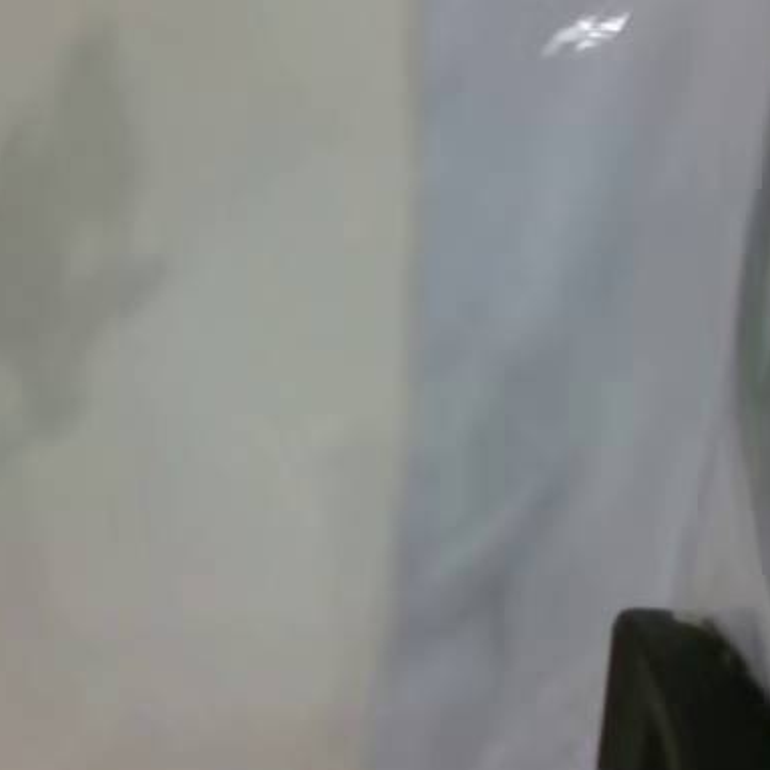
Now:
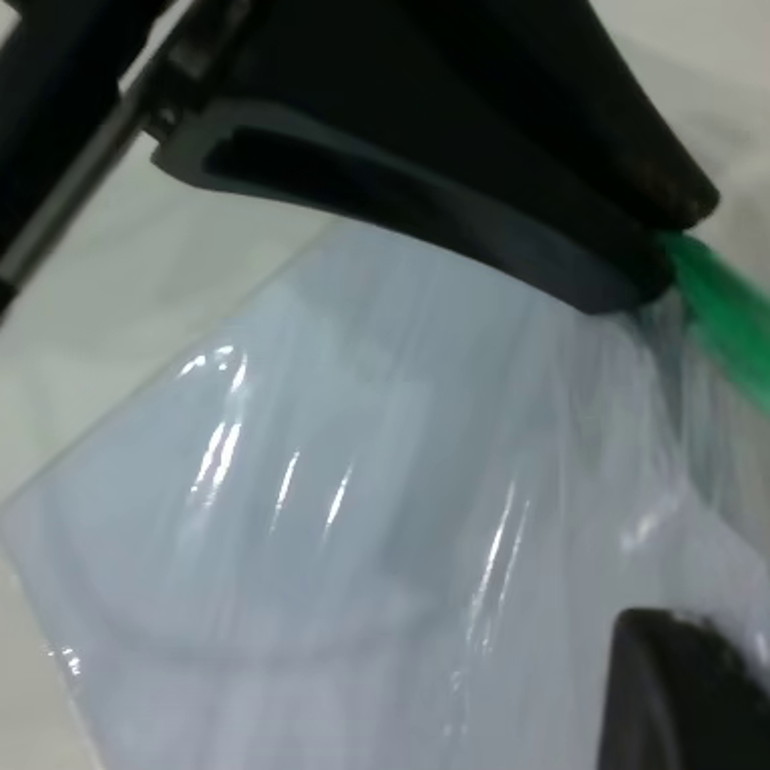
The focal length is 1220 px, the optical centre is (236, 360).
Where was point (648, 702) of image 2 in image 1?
on the gripper
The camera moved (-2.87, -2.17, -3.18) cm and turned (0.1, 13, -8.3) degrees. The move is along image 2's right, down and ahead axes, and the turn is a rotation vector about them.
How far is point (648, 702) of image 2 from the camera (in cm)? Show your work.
In image 1: it moves with the camera, so can't triangulate
Depth ~ 10.4 cm
